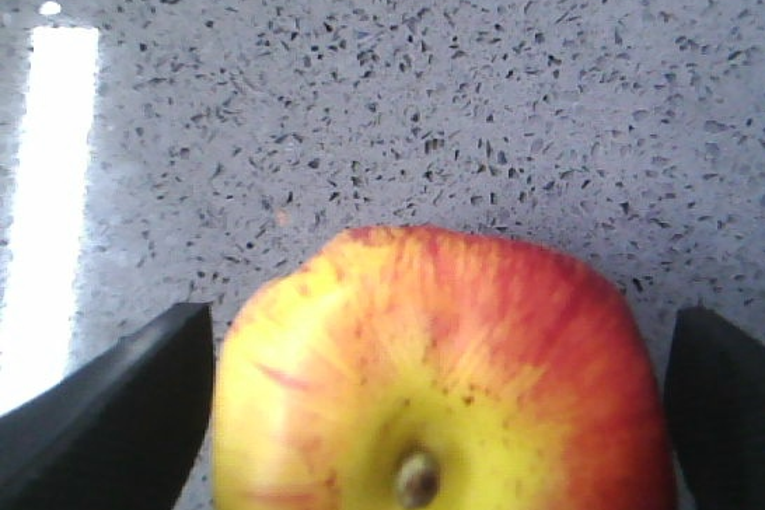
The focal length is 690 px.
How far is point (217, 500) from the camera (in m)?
0.09
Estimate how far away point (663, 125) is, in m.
0.16
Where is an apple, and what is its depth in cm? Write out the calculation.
Position in the image: (435, 384)
Edge pixels: (217, 383), (655, 383)
Size in pixels = 655 - 217 = 438 px
True size ≈ 5.9 cm
Distance = focal length * true size / size in pixels = 690 * 5.9 / 438 = 9.3 cm
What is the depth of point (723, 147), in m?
0.16
